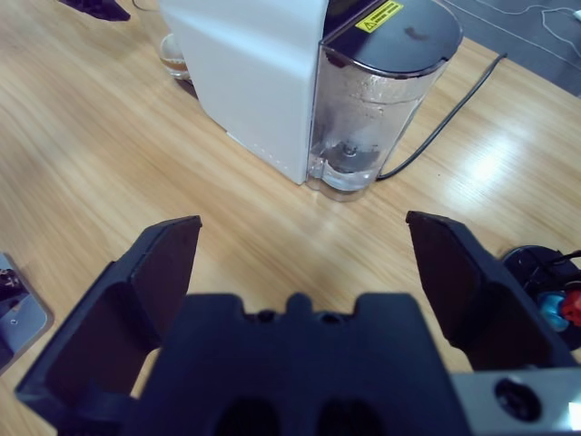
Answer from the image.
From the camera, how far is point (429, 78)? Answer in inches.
6.8
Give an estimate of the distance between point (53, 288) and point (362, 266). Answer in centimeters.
31.5
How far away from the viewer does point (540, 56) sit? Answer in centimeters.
163.9
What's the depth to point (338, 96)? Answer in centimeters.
19.4
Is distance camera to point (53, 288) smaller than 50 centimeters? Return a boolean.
True
